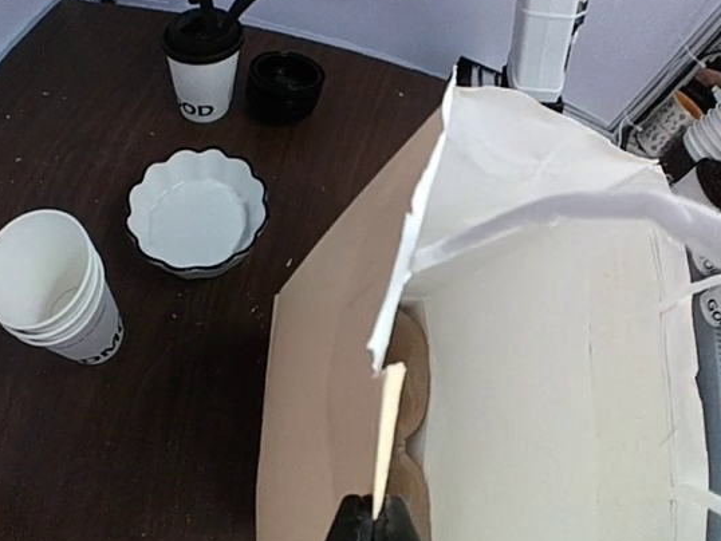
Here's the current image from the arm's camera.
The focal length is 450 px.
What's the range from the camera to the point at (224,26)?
Its depth is about 37.0 cm.
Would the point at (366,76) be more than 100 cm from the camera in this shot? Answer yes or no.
no
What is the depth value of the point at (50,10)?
53.9 cm from the camera.
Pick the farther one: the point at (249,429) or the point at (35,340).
I think the point at (249,429).
